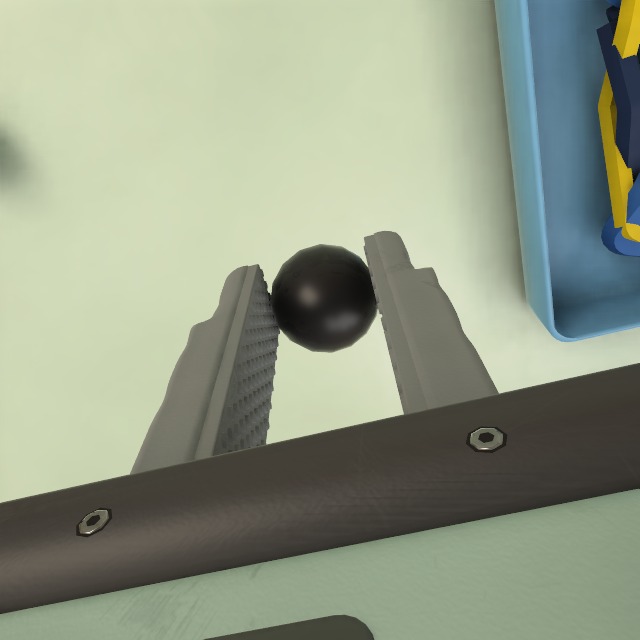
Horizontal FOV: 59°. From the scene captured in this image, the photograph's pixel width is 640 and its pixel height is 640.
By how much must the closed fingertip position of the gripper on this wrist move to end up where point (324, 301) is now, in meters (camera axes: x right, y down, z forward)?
(0.001, 0.007, -0.016)

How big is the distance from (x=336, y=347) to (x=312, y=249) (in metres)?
0.032

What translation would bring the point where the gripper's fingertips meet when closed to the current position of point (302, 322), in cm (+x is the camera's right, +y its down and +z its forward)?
(-0.5, 1.3, -1.3)

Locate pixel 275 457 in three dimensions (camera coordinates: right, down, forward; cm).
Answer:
(-0.6, 1.8, 7.5)

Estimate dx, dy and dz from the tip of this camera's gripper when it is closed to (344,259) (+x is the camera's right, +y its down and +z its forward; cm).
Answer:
(0.8, -0.7, -1.1)

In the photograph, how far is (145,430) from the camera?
43.1 centimetres

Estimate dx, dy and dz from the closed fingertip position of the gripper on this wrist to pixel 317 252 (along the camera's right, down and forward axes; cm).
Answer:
(-0.1, -0.9, -0.9)

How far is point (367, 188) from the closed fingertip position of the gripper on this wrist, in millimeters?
182

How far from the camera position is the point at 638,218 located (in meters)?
0.323

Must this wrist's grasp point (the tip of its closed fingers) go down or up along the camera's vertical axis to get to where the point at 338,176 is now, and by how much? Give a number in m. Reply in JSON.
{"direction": "up", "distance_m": 0.076}

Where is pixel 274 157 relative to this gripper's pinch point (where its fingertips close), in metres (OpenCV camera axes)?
(-0.027, -0.086, 0.156)

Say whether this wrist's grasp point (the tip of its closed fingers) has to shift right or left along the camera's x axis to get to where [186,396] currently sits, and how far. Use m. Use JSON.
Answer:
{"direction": "left", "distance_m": 0.028}

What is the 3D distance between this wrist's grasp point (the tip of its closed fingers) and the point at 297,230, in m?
0.183

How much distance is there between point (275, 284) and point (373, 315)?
1.28 inches

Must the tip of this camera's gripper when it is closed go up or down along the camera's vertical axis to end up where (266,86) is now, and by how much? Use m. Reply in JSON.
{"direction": "up", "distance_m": 0.121}

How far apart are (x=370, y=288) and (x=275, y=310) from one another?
31mm

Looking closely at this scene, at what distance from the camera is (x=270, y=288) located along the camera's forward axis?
1.246ft

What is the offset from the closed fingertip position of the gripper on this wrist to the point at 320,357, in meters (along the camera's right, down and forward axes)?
(0.000, 0.039, 0.219)

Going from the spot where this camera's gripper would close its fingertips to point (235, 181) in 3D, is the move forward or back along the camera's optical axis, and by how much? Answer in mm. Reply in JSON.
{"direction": "forward", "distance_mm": 162}

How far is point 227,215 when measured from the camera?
1.172 feet
